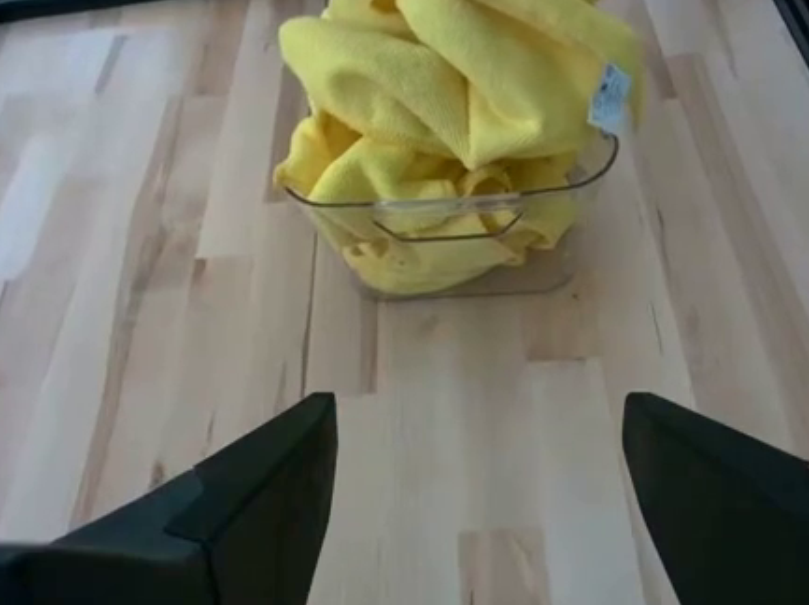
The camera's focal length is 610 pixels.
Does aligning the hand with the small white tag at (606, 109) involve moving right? Yes
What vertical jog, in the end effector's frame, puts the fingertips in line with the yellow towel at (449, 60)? Up: 0.070 m.
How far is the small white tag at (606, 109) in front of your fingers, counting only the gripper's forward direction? 0.207 m.
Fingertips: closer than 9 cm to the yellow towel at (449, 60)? No
